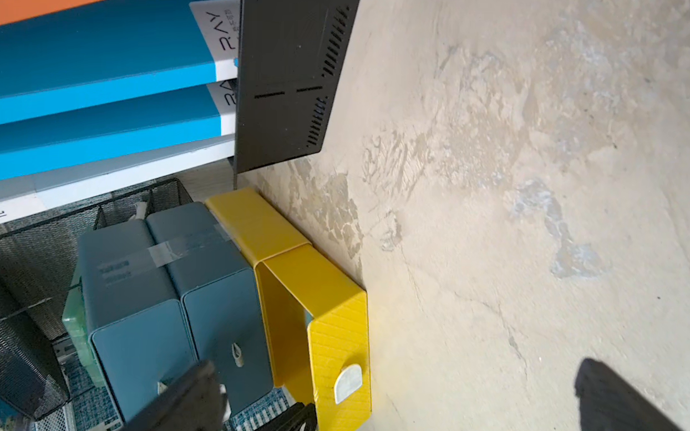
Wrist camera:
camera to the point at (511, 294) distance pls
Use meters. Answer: 0.236m
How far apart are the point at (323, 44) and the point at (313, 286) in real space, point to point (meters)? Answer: 0.231m
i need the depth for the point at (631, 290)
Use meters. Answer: 0.170m
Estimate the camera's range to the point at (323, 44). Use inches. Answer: 11.5in
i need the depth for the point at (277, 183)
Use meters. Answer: 0.549m
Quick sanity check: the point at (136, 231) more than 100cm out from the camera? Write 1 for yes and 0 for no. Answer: 0
